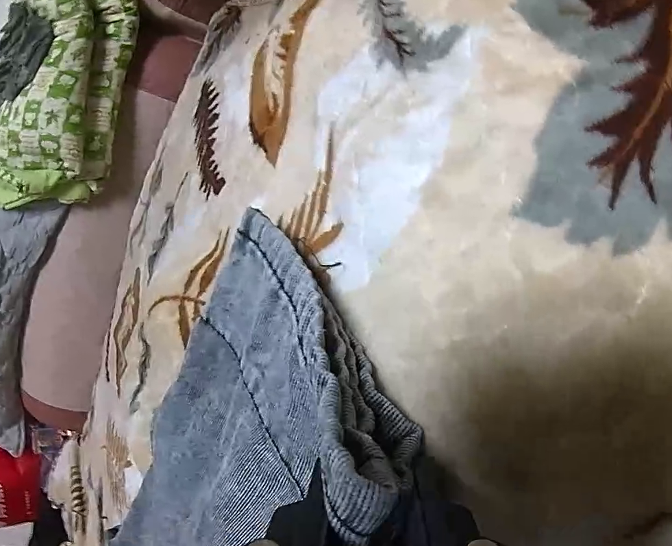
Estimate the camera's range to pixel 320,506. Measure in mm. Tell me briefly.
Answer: From where the picture was taken, pixel 320,506 is about 89 mm away.
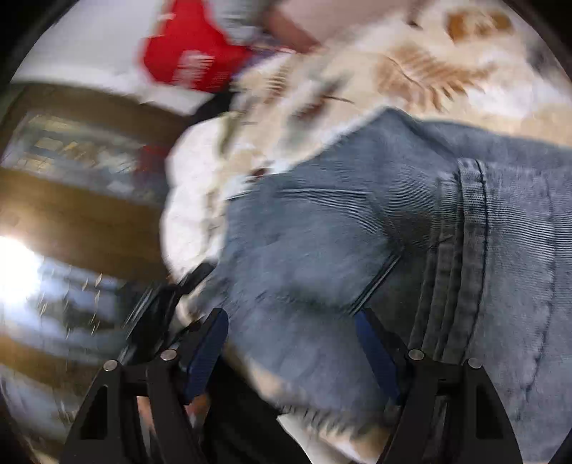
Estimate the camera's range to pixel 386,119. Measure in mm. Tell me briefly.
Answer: From where the picture was taken, pixel 386,119 is about 152 mm away.
